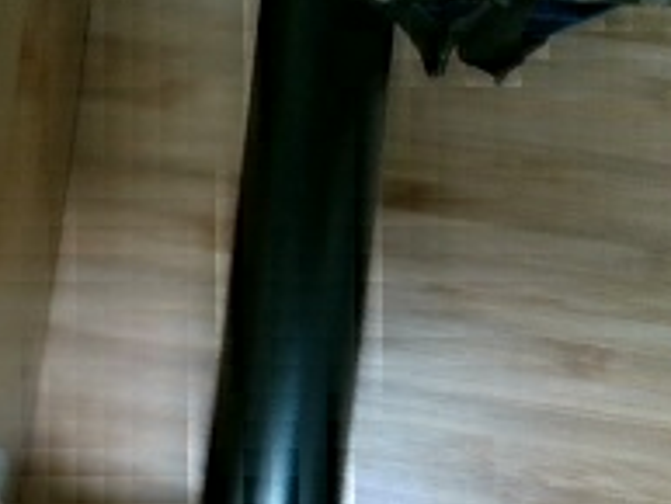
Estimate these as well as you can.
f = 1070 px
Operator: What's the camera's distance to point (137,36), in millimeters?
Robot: 229 millimeters
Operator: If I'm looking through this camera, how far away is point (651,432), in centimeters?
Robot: 21.9 centimeters
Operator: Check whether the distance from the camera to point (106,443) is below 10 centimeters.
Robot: no
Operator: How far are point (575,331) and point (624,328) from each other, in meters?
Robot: 0.010 meters
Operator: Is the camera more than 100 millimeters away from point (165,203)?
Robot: yes
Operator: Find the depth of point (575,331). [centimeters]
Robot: 22.2 centimeters
